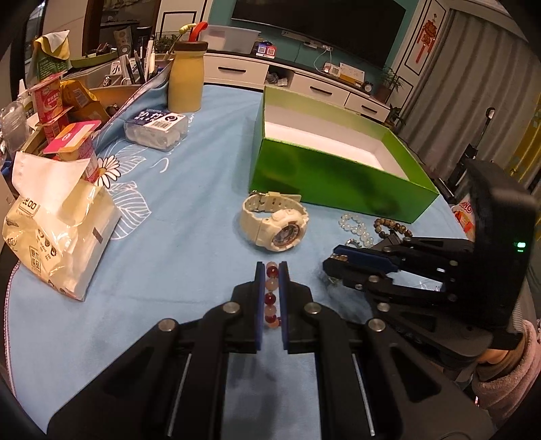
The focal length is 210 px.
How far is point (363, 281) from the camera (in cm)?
13.8
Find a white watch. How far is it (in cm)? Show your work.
Pixel: (280, 231)
Opposite edges: (240, 217), (306, 225)
Size in pixels = √((306 - 240)² + (225 - 217)²) = 66 px
Physical size ≈ 6.0 cm
Distance from the camera = focal length · physical size / size in pixels = 210 · 6.0 / 66 = 19.1 cm
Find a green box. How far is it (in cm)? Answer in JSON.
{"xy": [322, 152], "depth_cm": 19.7}
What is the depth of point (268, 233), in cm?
17.3
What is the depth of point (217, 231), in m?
0.193
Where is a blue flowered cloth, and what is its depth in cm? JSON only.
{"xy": [177, 254], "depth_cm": 16.7}
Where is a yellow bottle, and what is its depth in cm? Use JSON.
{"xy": [186, 77], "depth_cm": 28.6}
